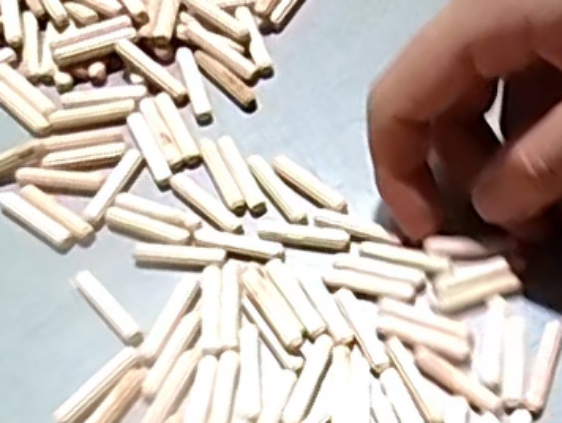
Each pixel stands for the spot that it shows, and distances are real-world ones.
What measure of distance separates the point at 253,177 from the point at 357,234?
1.58 inches

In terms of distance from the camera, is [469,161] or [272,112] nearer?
[469,161]

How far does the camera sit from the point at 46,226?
0.30 metres

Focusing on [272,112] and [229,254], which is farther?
[272,112]

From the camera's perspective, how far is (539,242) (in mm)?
273

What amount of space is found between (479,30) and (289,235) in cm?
9.2

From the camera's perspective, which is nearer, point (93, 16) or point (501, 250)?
point (501, 250)

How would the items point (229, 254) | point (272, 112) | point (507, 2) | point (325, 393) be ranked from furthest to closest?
point (272, 112), point (229, 254), point (325, 393), point (507, 2)

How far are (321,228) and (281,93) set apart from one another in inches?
2.28

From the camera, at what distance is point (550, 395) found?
25.4cm

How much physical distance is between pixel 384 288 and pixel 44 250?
11.0 centimetres

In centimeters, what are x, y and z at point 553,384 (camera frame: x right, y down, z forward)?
(8.0, 5.1, 25.5)

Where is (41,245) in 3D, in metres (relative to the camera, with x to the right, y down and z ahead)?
(-0.077, 0.011, 0.298)

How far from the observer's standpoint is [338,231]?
0.29m

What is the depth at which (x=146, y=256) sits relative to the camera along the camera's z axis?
0.29 metres

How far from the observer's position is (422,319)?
0.880 feet

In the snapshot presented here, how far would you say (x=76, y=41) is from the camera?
328 millimetres

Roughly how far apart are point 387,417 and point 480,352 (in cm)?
3.5

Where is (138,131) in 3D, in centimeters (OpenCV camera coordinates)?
(-4.8, -2.7, 31.2)

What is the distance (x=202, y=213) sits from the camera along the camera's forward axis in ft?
0.97

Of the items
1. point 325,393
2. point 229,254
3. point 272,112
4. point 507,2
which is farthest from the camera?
point 272,112

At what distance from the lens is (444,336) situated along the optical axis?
0.26m

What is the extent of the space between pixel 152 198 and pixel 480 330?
0.376 feet
